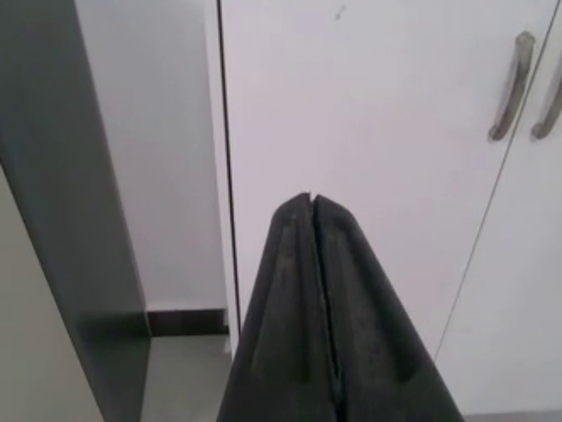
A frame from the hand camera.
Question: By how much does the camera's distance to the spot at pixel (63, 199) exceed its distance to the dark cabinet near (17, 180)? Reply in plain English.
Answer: It's 114 mm farther away.

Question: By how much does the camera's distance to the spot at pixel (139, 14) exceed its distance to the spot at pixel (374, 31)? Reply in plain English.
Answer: It's 265 mm farther away.

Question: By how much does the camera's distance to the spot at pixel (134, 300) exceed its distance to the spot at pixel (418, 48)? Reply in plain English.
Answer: It's 508 mm farther away.

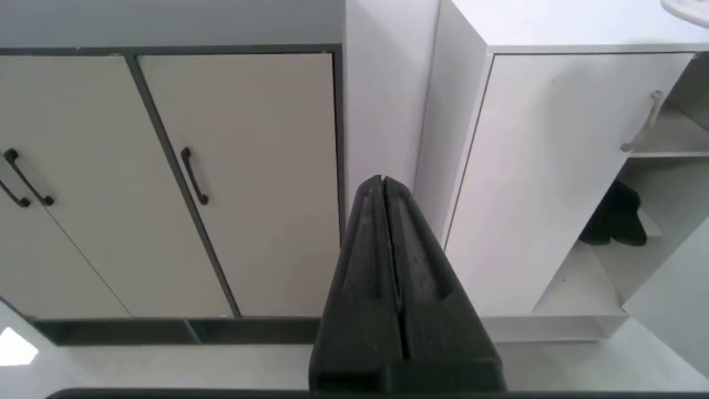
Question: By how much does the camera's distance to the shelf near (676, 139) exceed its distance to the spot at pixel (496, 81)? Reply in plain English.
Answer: It's 191 mm farther away.

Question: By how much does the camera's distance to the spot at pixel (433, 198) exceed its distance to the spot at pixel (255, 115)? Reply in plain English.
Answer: It's 235 mm farther away.

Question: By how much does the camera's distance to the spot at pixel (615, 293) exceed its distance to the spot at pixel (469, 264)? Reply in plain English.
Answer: It's 179 mm farther away.

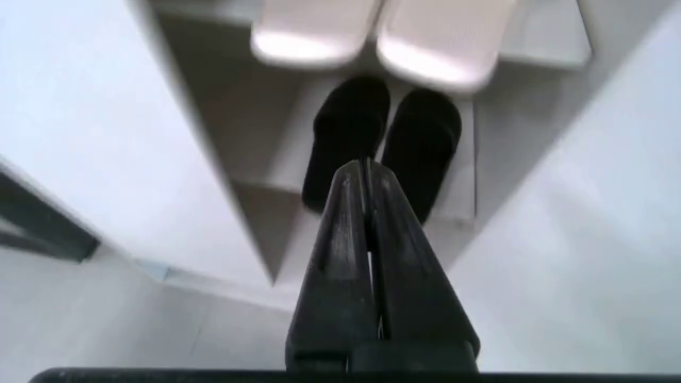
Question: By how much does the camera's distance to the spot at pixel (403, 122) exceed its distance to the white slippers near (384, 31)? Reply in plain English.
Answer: It's 213 mm farther away.

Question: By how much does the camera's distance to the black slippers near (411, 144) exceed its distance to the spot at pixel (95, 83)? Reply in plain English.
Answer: It's 217 mm farther away.

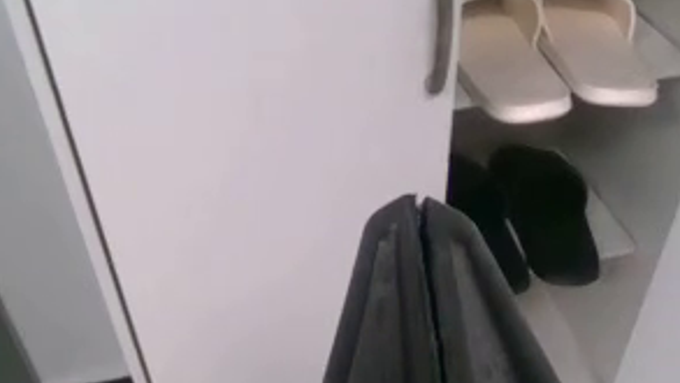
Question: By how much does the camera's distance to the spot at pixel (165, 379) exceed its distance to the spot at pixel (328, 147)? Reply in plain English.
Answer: It's 103 mm farther away.

